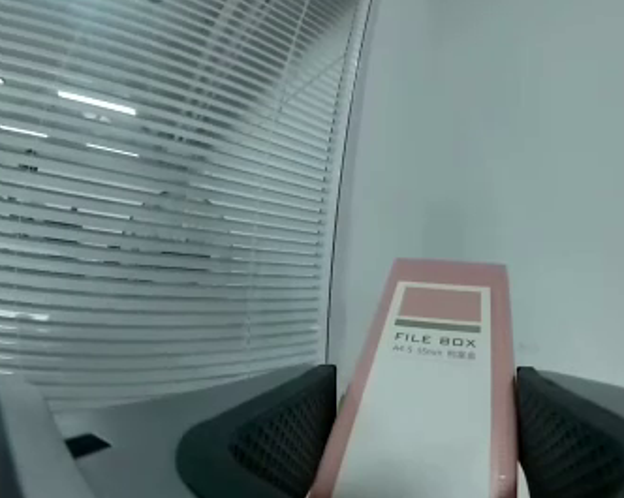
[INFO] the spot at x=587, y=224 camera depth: 0.367 m
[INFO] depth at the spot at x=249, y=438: 0.059 m
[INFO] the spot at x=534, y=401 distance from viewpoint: 0.058 m
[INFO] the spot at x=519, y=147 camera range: 0.498 m
